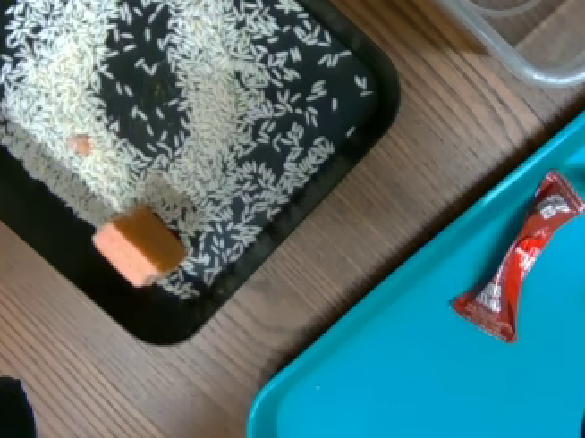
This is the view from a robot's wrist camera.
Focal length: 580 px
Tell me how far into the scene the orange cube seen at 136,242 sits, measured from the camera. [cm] 29
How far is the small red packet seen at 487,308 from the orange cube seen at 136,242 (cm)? 18
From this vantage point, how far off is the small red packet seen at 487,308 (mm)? 291
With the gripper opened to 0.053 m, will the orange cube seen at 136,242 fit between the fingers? yes
